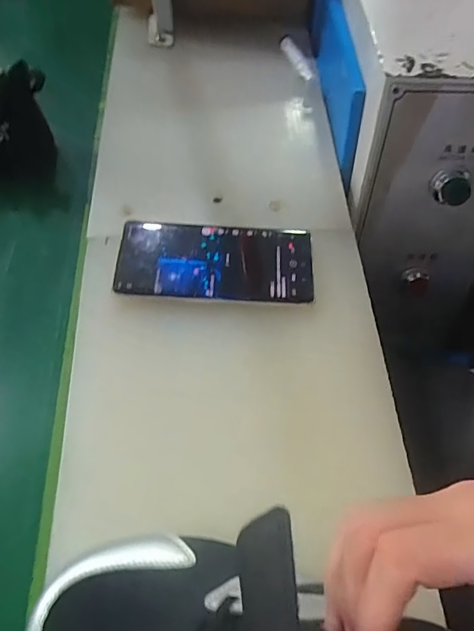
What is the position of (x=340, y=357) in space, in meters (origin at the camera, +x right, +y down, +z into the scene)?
(0.083, 0.034, 0.364)

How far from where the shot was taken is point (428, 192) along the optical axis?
17.10 inches

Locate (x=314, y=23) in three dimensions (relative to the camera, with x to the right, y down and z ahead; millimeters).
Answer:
(92, -348, 543)

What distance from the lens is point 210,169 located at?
43.2 centimetres

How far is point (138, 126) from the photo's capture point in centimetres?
47.2

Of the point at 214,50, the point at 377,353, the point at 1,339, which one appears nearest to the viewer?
the point at 377,353

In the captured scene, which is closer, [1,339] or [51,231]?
[1,339]

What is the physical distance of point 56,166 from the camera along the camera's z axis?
0.508 metres

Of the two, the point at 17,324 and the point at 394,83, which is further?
the point at 17,324

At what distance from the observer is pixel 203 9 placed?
1.862ft

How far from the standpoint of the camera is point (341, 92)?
1.503 ft

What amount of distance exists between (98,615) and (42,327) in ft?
0.822

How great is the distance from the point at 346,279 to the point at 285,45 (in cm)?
31.9

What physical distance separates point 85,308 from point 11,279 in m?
0.127

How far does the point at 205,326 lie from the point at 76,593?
19.5cm

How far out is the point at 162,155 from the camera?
452mm

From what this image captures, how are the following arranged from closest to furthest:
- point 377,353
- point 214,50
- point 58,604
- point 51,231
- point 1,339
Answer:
point 58,604, point 377,353, point 1,339, point 51,231, point 214,50

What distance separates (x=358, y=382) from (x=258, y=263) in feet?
0.411

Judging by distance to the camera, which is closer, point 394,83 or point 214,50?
point 394,83

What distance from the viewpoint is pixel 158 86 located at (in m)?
0.492

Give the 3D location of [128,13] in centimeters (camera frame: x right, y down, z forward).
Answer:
(-13.3, -37.0, 55.6)

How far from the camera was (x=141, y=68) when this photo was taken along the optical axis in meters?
0.506

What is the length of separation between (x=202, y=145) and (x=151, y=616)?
0.387 m
